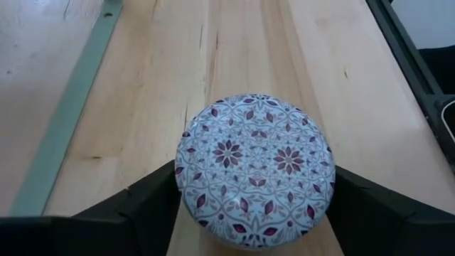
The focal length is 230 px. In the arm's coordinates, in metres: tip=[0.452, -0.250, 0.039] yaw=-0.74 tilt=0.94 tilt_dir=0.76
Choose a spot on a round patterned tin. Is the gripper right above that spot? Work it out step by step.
Round patterned tin: at (254, 168)
Spot straight below the gripper: (250, 170)
Offset right in the picture ~ -0.004 m
Offset up in the picture ~ -0.010 m
Picture right, in the arm's axes = (cos(yaw), sin(yaw)) = (cos(-0.74), sin(-0.74)) = (0.738, -0.674)
Picture up, in the arm's axes = (-sin(yaw), cos(yaw)) = (0.674, 0.738)
Move = offset right * picture right + offset up * picture up = -0.004 * (0.738, -0.674) + (-0.010) * (0.674, 0.738) = (-0.010, -0.005) m
Goal = tip + move = (0.452, -0.250) + (-0.010, -0.005) = (0.442, -0.255) m
Distance to move = sqrt((-0.010)**2 + (-0.005)**2) = 0.011 m
Lined up (within 0.02 m)? 0.011 < 0.02, so yes
